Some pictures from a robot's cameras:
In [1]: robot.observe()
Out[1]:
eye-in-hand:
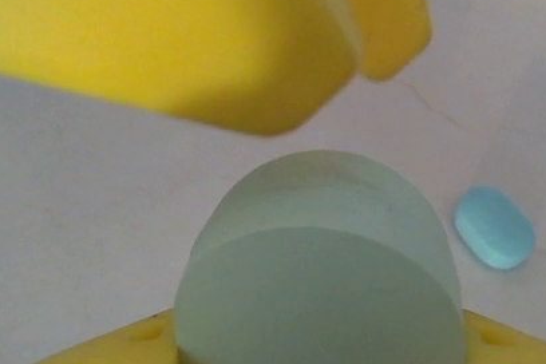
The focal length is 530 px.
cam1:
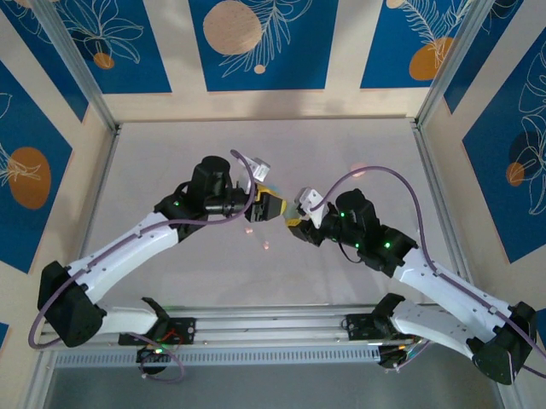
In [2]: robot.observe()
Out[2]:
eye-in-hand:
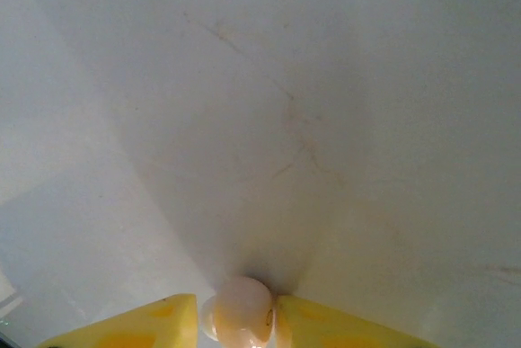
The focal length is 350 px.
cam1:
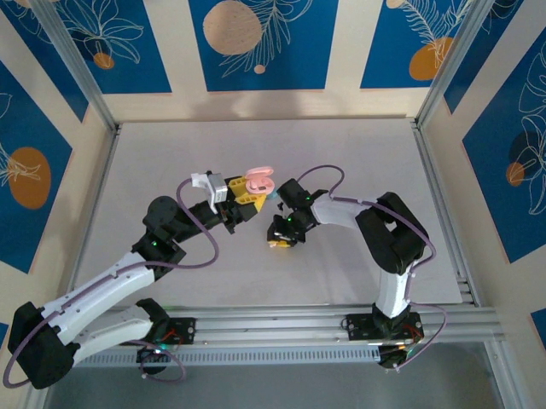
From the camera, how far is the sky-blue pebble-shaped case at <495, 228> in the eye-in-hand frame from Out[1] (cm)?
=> 35.8
